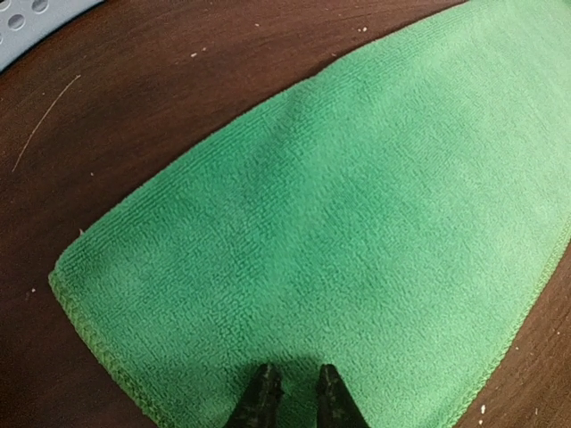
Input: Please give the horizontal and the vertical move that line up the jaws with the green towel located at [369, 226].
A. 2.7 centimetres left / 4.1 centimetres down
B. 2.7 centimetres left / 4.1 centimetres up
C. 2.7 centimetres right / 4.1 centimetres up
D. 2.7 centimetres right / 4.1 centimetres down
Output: C
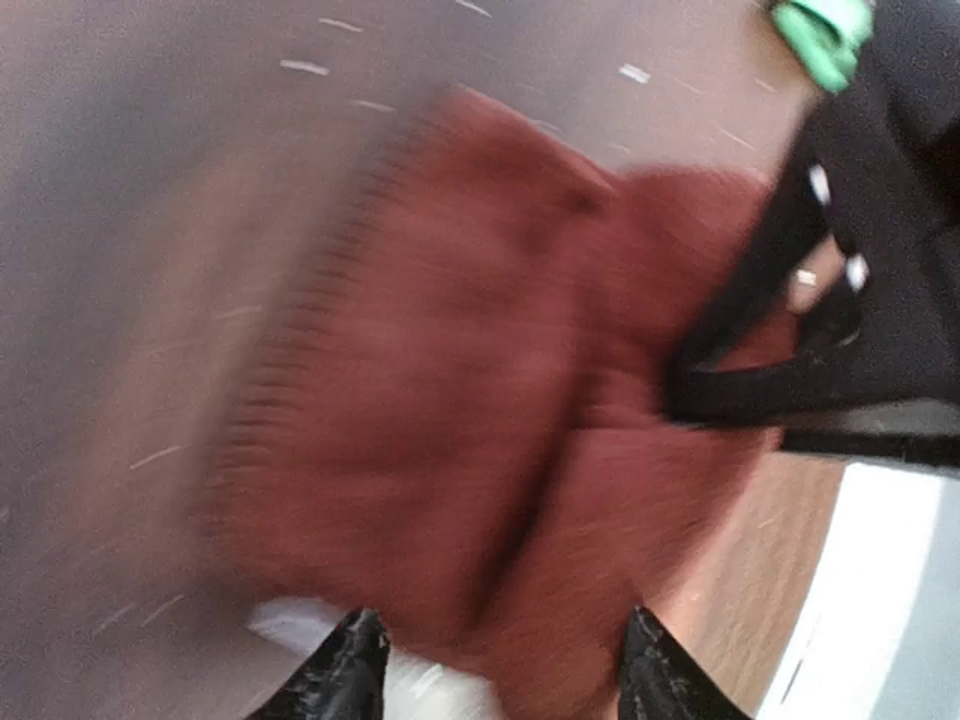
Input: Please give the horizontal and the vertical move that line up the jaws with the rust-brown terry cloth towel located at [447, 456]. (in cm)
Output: 1.3 centimetres left / 1.7 centimetres up.
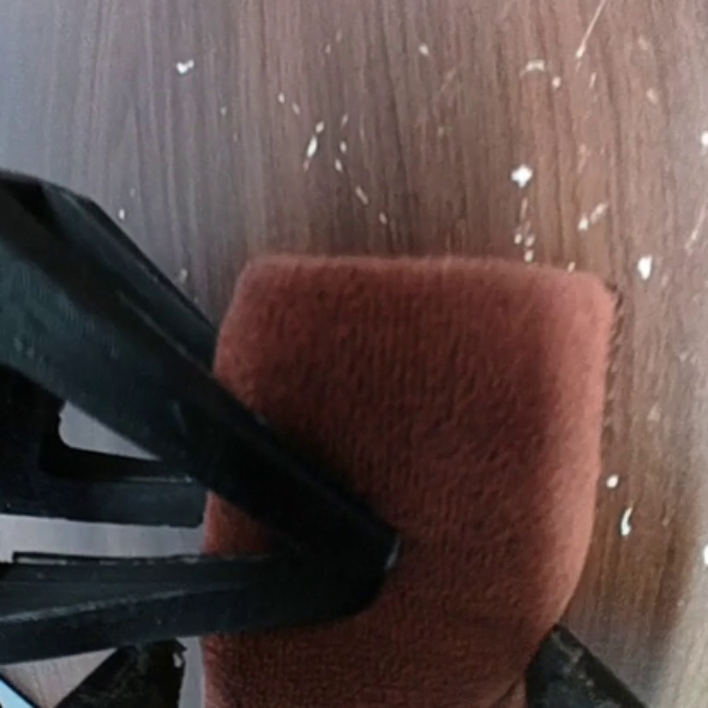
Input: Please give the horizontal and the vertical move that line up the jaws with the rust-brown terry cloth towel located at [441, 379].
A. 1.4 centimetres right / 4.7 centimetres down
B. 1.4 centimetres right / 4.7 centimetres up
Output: B
